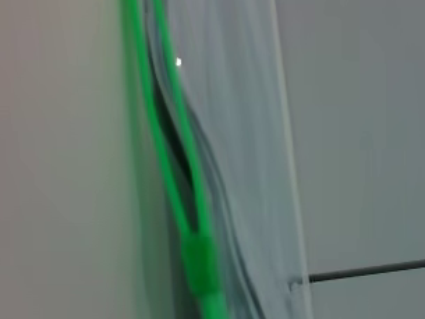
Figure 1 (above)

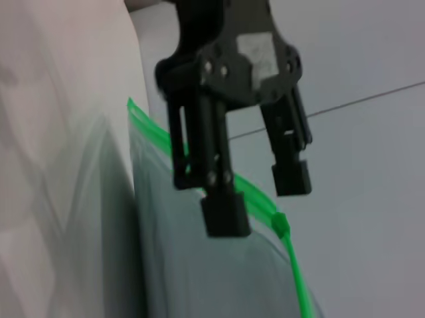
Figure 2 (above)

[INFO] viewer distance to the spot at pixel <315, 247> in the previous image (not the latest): 44.7 cm
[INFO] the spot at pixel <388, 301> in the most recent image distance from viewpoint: 45.0 cm
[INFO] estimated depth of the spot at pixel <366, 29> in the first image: 47.7 cm
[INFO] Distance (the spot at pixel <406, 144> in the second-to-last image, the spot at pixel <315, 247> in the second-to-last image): 7.6 cm
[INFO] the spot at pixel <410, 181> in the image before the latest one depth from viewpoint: 45.1 cm
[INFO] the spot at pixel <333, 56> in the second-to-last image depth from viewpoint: 47.6 cm
